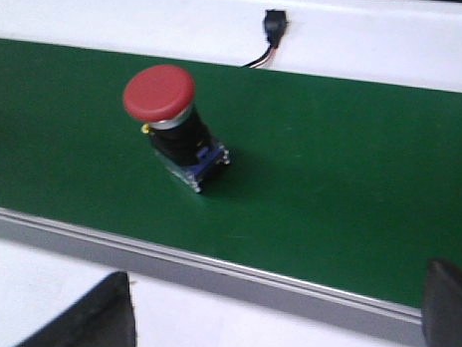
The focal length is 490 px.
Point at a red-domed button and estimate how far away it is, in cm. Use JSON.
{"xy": [159, 93], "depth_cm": 23.7}
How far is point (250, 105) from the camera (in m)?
0.336
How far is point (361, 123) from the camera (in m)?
0.315
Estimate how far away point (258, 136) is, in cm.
32.0
